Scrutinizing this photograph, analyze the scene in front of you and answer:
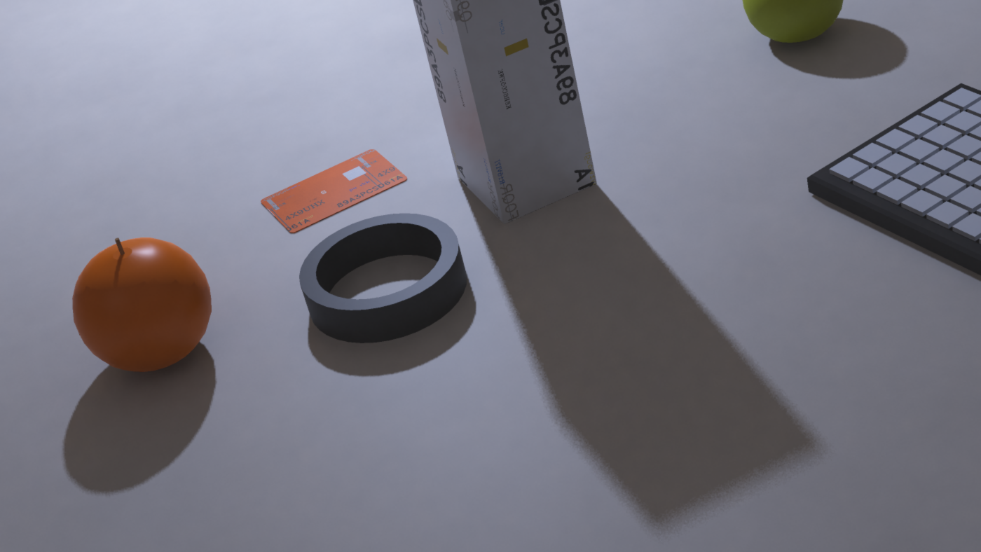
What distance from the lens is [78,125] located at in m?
1.331

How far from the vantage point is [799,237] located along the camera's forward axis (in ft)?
3.389

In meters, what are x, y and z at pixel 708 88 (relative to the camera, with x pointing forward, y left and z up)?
(1.189, -0.144, 0.124)

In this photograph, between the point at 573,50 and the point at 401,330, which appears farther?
the point at 573,50

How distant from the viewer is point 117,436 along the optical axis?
39.81 inches

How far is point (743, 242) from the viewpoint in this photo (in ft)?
3.413

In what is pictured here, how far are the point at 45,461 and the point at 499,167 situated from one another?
1.036 feet

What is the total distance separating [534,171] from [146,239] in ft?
0.776

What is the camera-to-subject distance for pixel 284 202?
117.9 cm

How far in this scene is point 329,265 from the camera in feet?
3.553

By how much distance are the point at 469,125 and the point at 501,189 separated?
0.043 m

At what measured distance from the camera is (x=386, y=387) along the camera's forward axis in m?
0.997

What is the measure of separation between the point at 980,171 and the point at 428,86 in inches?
16.30

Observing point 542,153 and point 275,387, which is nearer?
point 275,387

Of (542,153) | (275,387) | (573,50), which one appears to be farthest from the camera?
(573,50)

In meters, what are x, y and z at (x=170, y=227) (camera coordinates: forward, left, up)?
(1.185, 0.210, 0.032)

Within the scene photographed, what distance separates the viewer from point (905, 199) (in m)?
1.013
